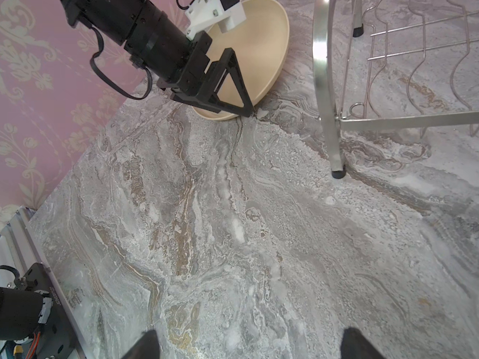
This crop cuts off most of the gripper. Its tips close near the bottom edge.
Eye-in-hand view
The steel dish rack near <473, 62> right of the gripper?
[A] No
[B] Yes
B

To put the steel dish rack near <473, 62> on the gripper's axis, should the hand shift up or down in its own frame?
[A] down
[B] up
B

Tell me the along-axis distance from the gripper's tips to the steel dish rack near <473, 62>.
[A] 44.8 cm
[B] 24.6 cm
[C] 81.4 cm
B

